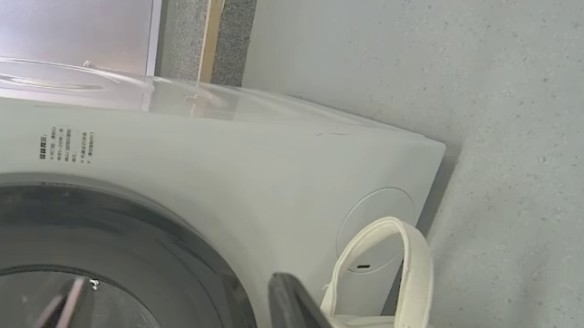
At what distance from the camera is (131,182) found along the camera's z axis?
41.2 centimetres

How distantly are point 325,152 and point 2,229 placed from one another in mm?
325

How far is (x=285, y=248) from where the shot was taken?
19.91 inches

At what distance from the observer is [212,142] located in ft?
1.437

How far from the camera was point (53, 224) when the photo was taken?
1.126 feet

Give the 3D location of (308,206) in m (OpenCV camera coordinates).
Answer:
(0.017, 0.046, 0.503)

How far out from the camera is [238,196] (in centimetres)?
46.4

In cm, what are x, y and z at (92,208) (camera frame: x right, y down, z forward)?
(-16.7, 3.6, 35.5)

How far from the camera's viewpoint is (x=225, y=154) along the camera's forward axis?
447 mm

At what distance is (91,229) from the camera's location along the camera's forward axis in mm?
360

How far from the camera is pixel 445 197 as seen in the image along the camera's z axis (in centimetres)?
60.0

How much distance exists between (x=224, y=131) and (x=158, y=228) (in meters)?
0.117

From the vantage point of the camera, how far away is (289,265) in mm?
512

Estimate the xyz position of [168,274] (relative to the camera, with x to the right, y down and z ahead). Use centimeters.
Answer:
(-11.7, 10.6, 41.1)
